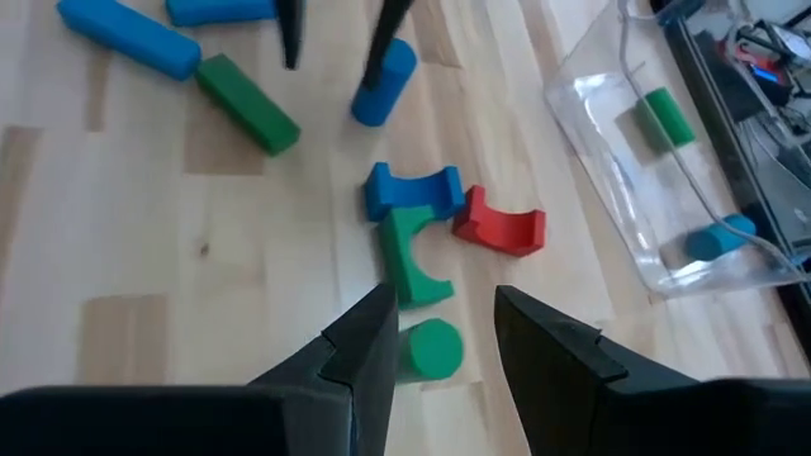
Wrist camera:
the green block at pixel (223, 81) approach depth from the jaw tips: 0.185 metres
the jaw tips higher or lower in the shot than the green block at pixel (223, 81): lower
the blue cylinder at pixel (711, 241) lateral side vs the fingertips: right
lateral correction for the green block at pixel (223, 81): 0.136 metres left
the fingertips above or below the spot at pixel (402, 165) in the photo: below
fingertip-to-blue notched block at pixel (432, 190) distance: 0.188 metres
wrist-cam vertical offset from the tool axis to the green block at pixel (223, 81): 0.053 metres up
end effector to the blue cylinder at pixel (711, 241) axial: 0.244 metres
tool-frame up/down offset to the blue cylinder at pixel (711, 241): 0.083 metres down
